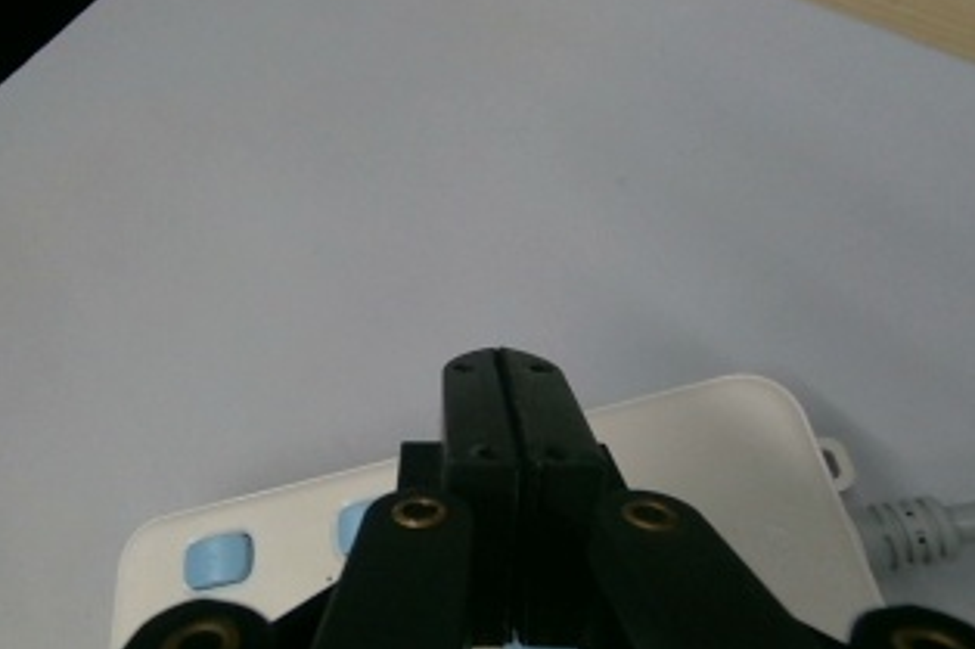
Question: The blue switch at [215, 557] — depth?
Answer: Estimated at 16 centimeters.

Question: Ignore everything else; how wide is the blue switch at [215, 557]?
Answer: roughly 1 centimeter

